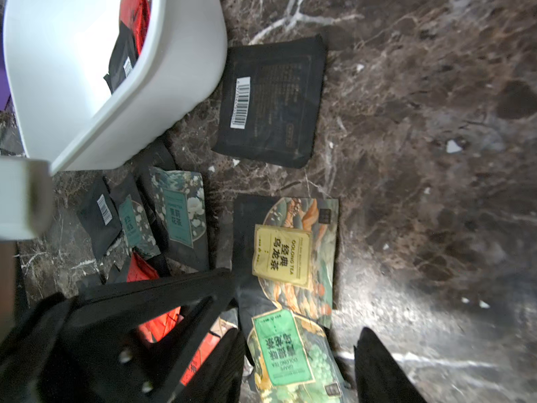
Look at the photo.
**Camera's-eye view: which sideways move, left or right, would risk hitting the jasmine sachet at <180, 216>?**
left

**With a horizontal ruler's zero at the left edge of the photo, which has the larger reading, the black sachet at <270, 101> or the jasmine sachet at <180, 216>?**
the black sachet

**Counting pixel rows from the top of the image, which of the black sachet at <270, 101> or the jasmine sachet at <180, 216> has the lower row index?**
the black sachet

